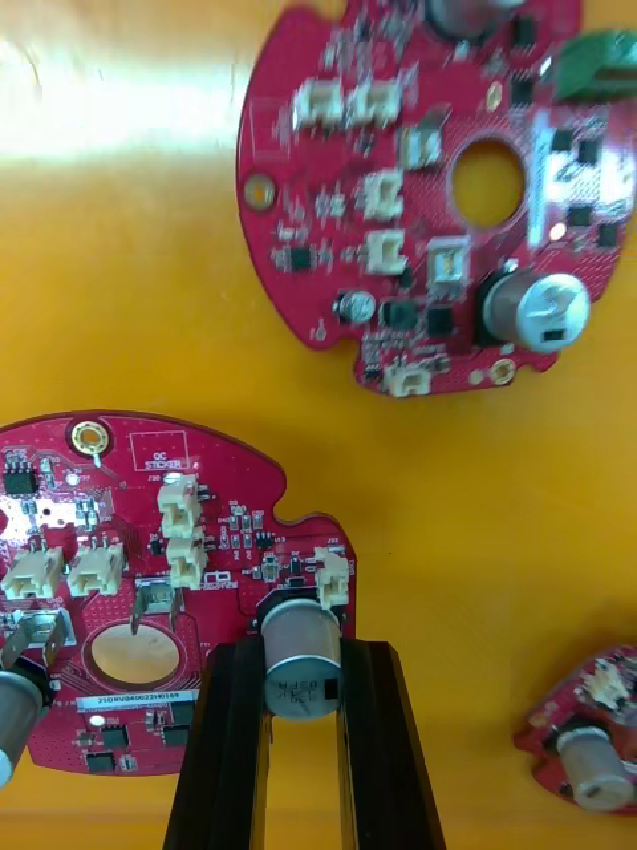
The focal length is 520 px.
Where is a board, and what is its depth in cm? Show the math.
Pixel: (304, 207)
Edges: (436, 29), (436, 392)
Span in the image = 392 − 29 = 363 px
Actual span ≈ 7.4 cm
Distance from the camera = focal length × actual span / span in the image = 520 × 7.4 / 363 = 10.6 cm
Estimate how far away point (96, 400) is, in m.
0.131
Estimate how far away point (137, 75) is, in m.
0.110
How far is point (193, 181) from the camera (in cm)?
11.6
